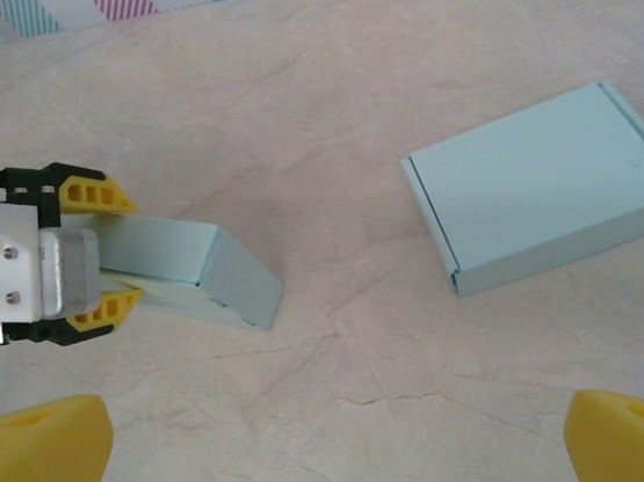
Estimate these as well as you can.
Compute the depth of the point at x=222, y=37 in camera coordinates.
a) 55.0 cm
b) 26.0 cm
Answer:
a) 55.0 cm
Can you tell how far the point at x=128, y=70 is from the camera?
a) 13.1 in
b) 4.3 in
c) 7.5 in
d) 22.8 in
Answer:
d) 22.8 in
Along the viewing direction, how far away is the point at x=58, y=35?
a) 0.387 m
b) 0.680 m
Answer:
b) 0.680 m
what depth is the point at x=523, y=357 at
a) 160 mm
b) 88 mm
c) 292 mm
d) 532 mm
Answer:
c) 292 mm
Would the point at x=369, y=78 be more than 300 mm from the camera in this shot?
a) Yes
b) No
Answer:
a) Yes
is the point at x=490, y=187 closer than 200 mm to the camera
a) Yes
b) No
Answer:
b) No
